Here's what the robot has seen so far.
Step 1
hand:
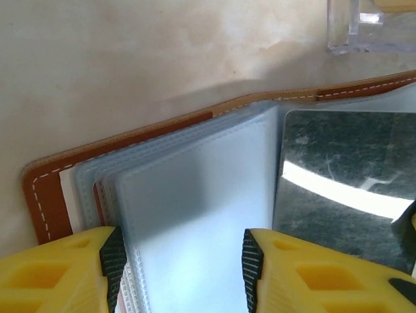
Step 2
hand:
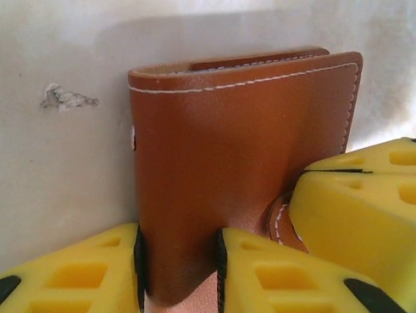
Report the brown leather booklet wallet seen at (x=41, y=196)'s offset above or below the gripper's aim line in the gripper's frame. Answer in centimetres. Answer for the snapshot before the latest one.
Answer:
up by 1.7
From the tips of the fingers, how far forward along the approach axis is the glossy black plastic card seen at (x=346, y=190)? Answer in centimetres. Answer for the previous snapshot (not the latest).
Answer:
2.4
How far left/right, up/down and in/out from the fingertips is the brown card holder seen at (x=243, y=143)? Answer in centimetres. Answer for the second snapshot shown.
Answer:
right by 1.5, up by 3.0, forward by 0.4
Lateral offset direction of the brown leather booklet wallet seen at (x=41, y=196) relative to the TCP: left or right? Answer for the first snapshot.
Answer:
left
